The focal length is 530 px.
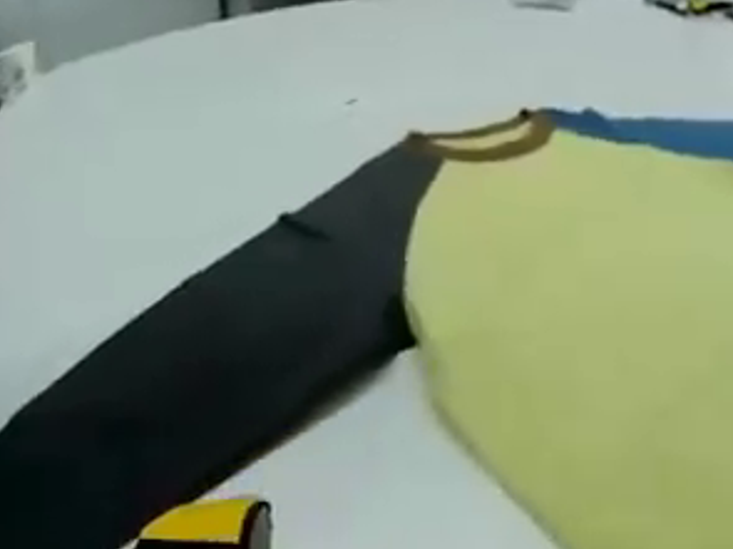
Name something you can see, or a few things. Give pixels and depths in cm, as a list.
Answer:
- white table [190,137]: 48.2 cm

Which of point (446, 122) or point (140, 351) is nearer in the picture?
point (140, 351)

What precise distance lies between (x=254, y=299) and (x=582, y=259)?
0.623 feet

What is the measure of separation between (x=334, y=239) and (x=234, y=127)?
0.757ft

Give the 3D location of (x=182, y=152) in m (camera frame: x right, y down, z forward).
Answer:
(-0.175, -0.105, 0.457)

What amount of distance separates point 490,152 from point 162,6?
94.72 inches

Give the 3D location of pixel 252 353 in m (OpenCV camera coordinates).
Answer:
(-0.059, 0.039, 0.259)

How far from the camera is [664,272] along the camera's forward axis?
277 mm

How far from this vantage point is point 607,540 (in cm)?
16.5

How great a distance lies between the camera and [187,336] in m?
0.273

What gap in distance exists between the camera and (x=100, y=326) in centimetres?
28.7

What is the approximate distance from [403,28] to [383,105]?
346 millimetres

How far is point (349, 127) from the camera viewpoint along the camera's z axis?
0.465 meters

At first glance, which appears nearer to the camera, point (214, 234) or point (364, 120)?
point (214, 234)

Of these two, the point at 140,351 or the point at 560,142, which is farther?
the point at 560,142

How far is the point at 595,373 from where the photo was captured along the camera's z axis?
0.227m

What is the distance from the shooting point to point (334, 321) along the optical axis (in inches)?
10.58

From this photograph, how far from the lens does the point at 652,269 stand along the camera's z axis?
0.918ft
